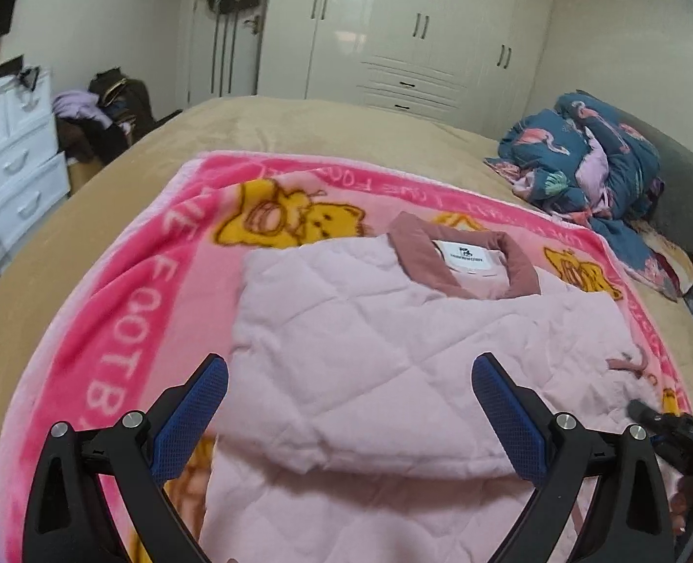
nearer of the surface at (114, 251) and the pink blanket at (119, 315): The pink blanket at (119, 315).
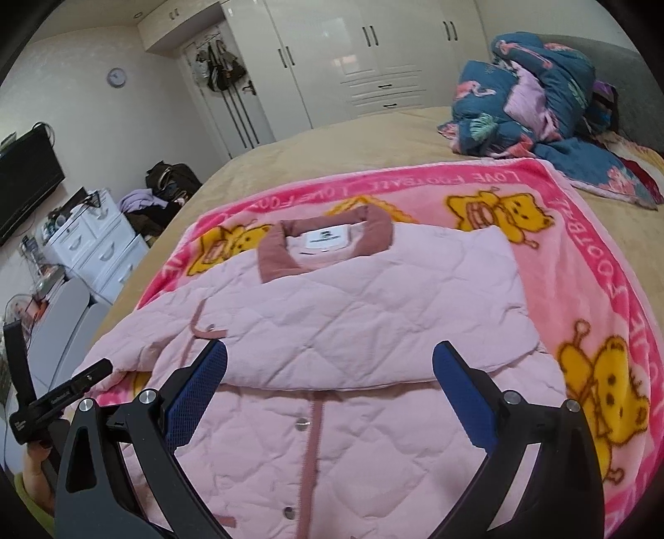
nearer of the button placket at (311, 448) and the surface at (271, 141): The button placket at (311, 448).
